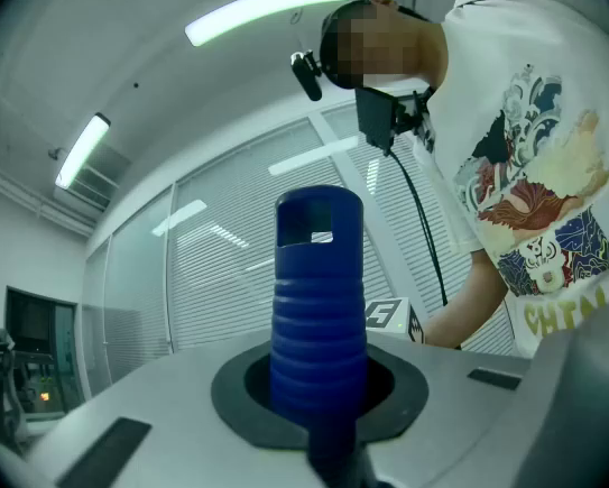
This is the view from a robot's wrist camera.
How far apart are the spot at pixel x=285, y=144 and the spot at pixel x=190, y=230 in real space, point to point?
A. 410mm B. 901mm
B

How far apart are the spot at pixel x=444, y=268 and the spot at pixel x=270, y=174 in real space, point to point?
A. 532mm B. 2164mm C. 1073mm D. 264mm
C

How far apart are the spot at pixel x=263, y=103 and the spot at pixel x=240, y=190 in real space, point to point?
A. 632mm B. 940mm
B

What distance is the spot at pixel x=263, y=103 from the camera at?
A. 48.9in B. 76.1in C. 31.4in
A

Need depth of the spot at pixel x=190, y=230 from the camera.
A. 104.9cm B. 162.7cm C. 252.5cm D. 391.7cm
A

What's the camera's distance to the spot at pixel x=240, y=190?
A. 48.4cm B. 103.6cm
B

